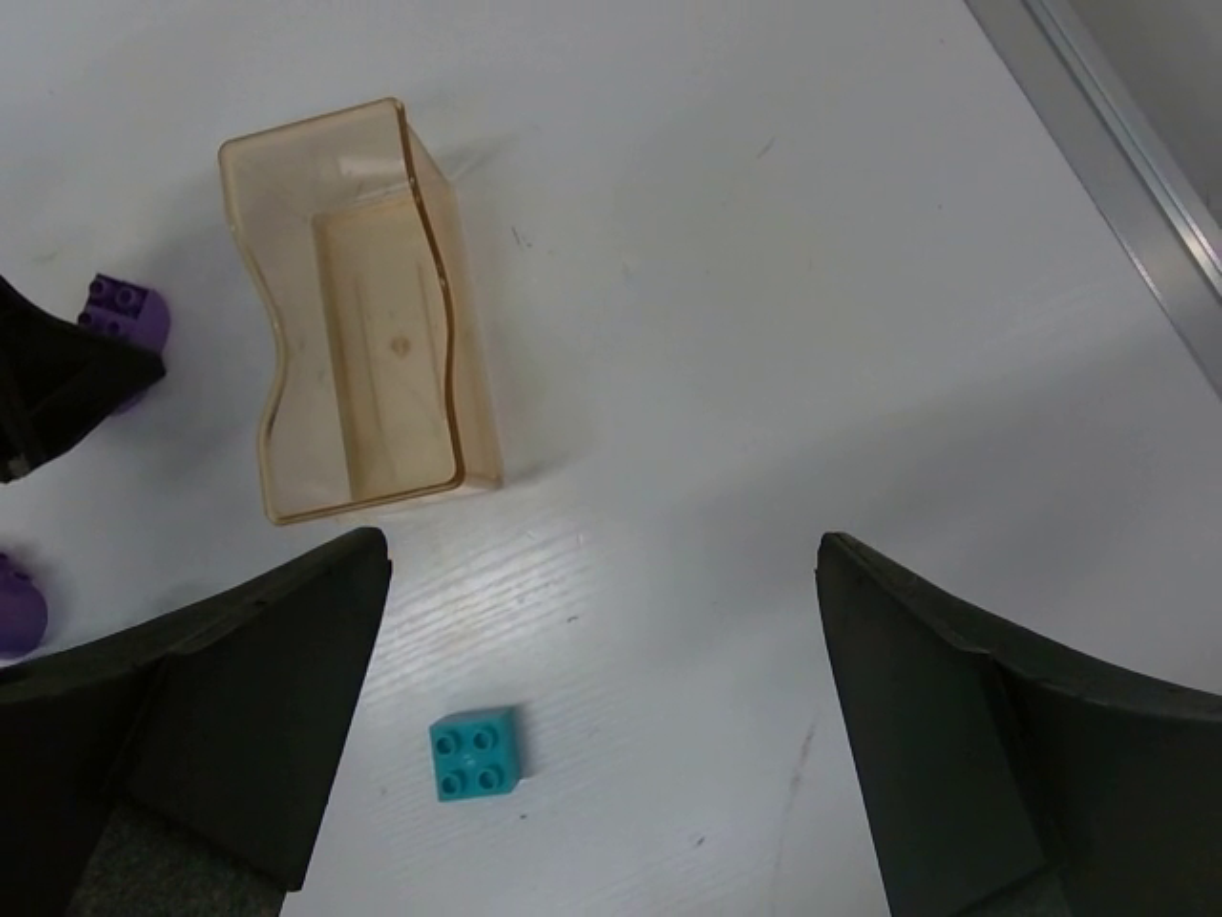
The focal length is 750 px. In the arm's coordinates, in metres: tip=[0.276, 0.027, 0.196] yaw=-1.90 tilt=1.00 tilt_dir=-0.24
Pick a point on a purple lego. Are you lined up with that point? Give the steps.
Purple lego: at (128, 314)
Going straight down, the gripper lands at: (680, 548)
Gap right in the image ≈ -0.255 m
Gap up in the image ≈ 0.108 m
Image right, in the arm's axes = (cos(yaw), sin(yaw)) = (cos(-1.90), sin(-1.90)) = (-0.323, -0.946)
Image up, in the arm's axes = (-sin(yaw), cos(yaw)) = (0.946, -0.323)
Move = gap right × image right + gap up × image up = -0.255 × (-0.323, -0.946) + 0.108 × (0.946, -0.323) = (0.185, 0.206) m
New position = tip + move = (0.276, 0.027) + (0.185, 0.206) = (0.461, 0.233) m
Distance to move = √(0.185² + 0.206²) = 0.277 m
Lined up (within 0.02 m)? 0.277 ≥ 0.02, so no
